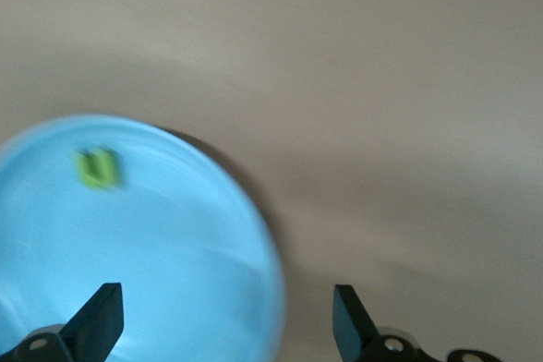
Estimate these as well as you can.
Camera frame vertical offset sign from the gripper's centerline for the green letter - Up.
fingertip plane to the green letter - 0.055 m.
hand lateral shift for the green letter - Left 0.081 m.
